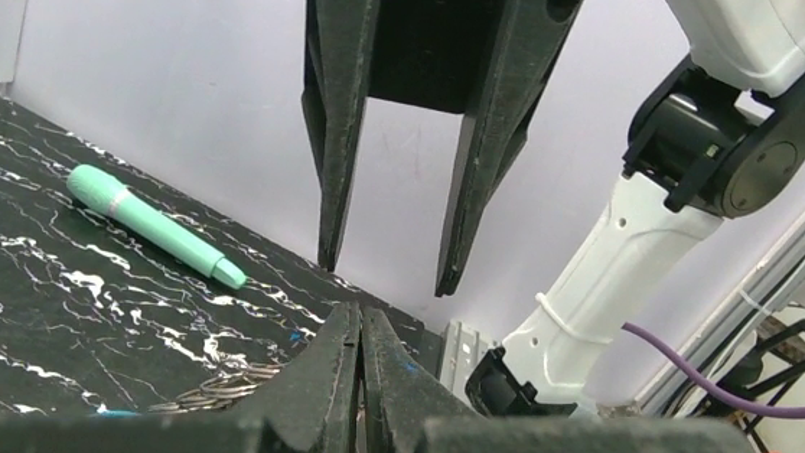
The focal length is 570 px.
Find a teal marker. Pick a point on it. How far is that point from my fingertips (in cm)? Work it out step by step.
Where the fingertips would meet: at (360, 319), depth: about 14.9 cm
Teal marker: at (100, 191), depth: about 64.4 cm
Forward = object depth - fingertip depth = 64.4 - 14.9 = 49.5 cm
Right of the fingertips: about -30.4 cm
Down from the fingertips: about -8.5 cm
Straight-line distance = sqrt(forward^2 + right^2 + down^2) = sqrt(49.5^2 + (-30.4)^2 + (-8.5)^2) = 58.7 cm
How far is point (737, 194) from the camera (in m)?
0.361
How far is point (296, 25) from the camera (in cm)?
71.4
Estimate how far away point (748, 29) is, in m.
0.315
